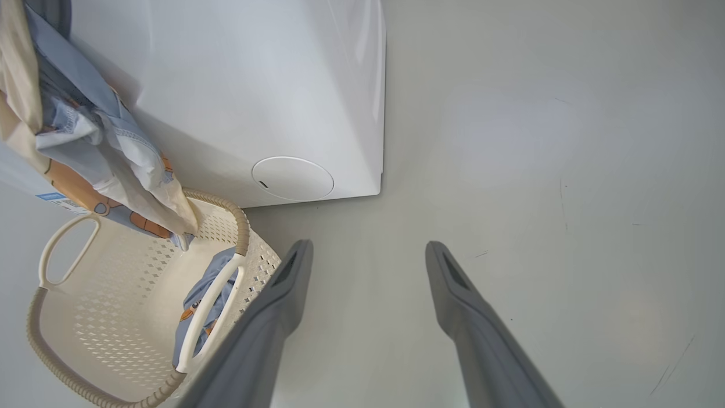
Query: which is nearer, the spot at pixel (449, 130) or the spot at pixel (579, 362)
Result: The spot at pixel (579, 362), by the look of it.
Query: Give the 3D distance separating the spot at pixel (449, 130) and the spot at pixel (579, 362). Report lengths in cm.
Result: roughly 32.2 cm
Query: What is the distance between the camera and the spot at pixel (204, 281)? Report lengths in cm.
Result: Roughly 35.2 cm from the viewpoint.
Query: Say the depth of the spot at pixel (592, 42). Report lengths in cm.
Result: Approximately 45.2 cm.
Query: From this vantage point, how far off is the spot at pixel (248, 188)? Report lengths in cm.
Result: The depth is 37.9 cm.
